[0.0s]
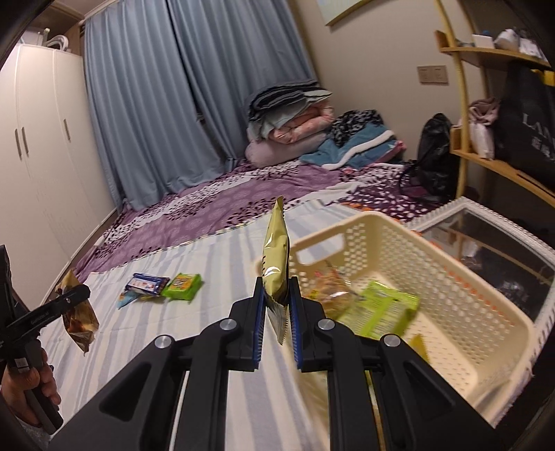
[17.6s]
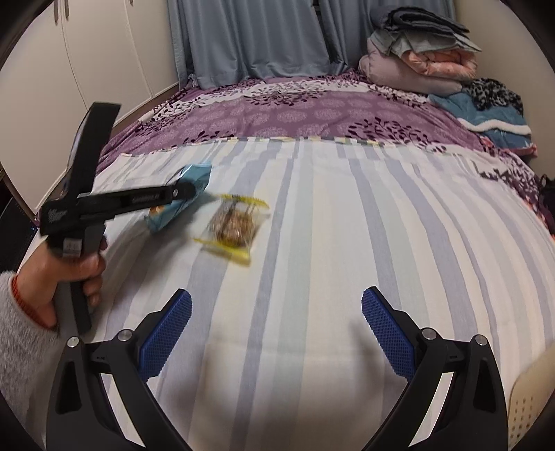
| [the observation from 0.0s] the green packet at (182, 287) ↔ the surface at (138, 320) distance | 14.0 cm |
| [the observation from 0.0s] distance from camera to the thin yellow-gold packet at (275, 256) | 11.6 cm |
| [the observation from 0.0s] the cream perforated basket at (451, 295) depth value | 16.6 cm |
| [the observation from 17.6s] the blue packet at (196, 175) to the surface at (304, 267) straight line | 16.2 cm |
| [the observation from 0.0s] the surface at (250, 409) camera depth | 18.1 cm |
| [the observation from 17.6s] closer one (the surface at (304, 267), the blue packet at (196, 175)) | the surface at (304, 267) |
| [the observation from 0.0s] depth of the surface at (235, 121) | 147.9 cm |
